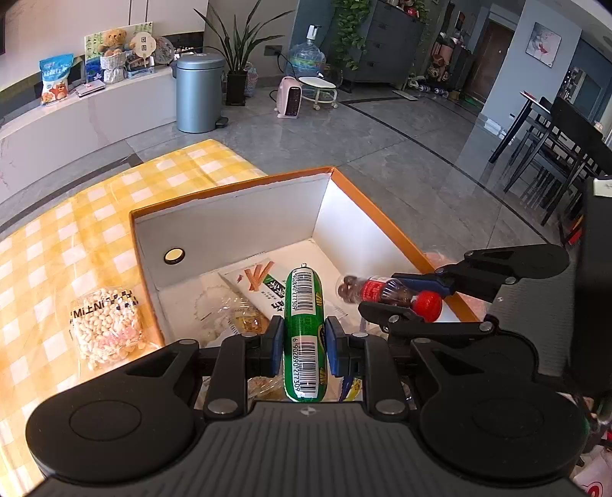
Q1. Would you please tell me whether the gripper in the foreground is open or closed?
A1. The gripper's jaws are partly open, with the green packaged item between them.

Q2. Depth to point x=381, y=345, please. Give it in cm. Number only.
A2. 9.4

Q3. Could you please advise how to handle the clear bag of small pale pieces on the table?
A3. Grip it gently to avoid crushing.

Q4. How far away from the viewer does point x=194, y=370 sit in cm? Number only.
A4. 8.2

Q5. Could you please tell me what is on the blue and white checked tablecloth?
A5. The checked tablecloth is yellow and white.

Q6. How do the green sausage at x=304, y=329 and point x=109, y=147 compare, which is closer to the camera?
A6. green sausage at x=304, y=329

